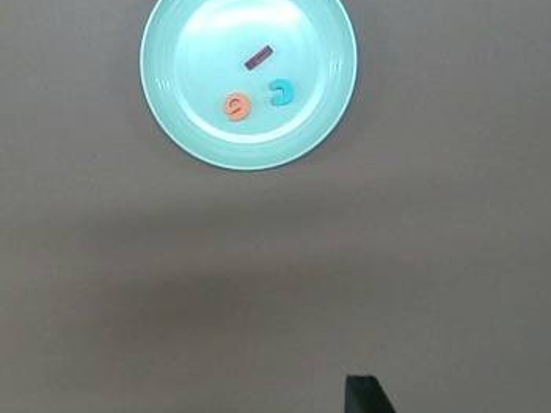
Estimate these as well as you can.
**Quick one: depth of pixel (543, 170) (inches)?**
24.4 in from the camera.

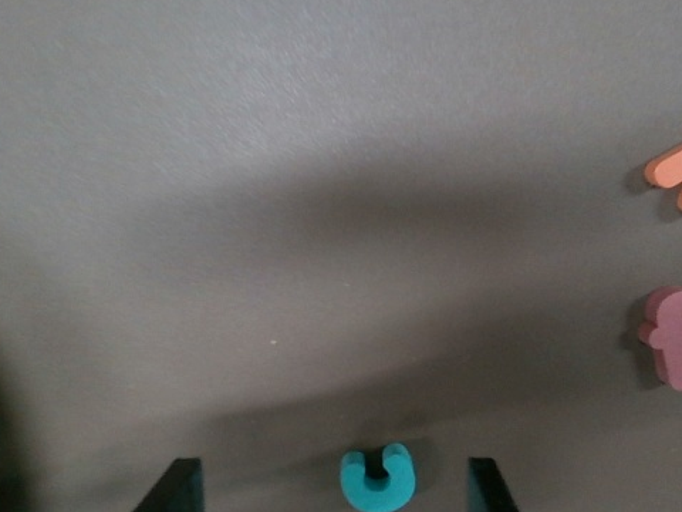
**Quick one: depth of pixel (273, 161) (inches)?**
6.6 in from the camera.

